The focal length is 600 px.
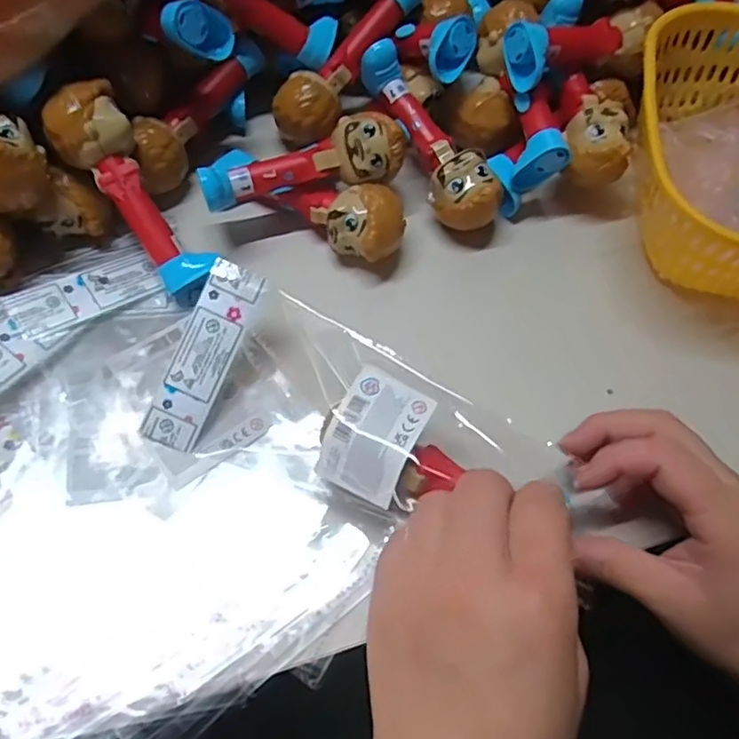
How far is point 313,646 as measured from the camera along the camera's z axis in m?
0.281

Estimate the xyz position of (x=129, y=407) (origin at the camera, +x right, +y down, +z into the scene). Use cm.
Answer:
(-12.8, 2.0, 32.2)

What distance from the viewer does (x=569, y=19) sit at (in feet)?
1.275

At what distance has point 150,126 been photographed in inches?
14.40

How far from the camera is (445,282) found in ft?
1.223

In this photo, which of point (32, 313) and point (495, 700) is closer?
point (495, 700)

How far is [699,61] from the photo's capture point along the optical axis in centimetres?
40.0

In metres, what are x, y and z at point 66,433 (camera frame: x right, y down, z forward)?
(-0.156, 0.033, 0.311)

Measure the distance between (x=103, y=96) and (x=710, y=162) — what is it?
0.377 m

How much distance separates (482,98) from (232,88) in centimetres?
16.4

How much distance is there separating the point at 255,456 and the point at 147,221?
0.482ft

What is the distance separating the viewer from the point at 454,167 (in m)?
0.359

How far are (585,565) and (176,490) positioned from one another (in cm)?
19.8

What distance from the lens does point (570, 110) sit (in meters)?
0.388

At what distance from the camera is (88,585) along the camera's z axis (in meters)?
0.280

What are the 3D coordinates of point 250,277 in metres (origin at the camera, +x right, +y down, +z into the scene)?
(-0.062, -0.048, 0.314)

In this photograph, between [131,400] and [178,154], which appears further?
[178,154]

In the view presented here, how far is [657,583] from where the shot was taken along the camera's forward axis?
0.265 m

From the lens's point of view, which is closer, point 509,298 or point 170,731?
point 170,731

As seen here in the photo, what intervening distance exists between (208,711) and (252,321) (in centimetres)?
18.3

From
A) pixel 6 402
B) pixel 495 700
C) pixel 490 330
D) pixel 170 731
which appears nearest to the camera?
pixel 495 700

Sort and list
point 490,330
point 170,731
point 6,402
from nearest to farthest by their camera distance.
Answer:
point 170,731 < point 6,402 < point 490,330

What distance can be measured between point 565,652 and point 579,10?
1.263ft
